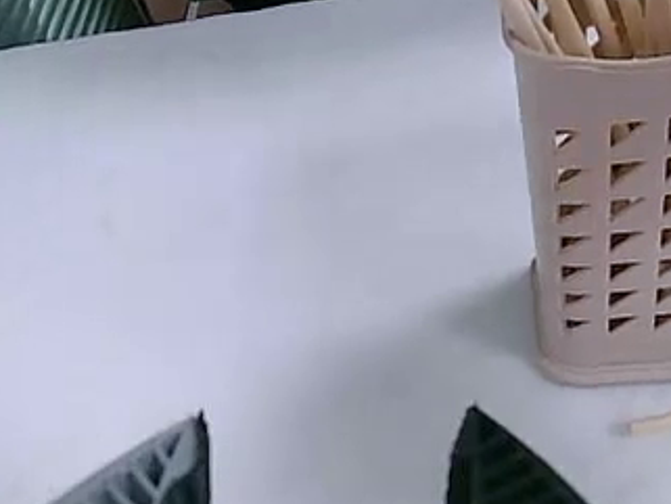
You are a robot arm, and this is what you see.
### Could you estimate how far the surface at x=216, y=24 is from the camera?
Around 0.550m.

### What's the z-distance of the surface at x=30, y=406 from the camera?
About 0.417m from the camera.

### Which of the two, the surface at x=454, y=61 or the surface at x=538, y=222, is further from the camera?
The surface at x=454, y=61, I'd say.

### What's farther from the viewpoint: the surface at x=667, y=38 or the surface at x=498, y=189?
The surface at x=498, y=189 is the farther one.

